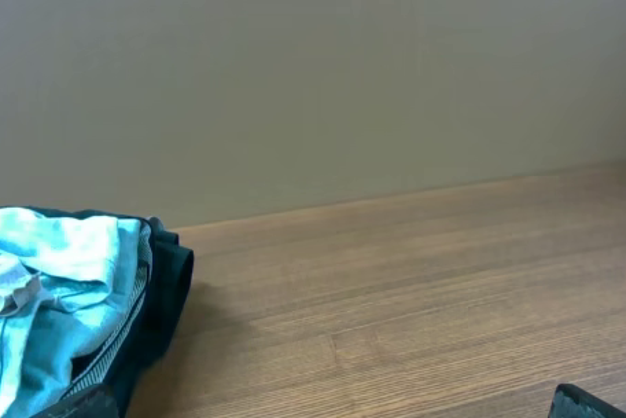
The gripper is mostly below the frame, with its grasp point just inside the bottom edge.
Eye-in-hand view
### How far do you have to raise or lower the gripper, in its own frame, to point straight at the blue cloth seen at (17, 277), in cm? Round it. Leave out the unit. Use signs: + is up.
-4

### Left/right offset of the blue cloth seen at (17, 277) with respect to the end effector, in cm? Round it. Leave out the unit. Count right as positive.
-16

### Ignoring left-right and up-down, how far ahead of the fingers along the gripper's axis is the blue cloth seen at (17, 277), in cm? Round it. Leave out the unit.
13

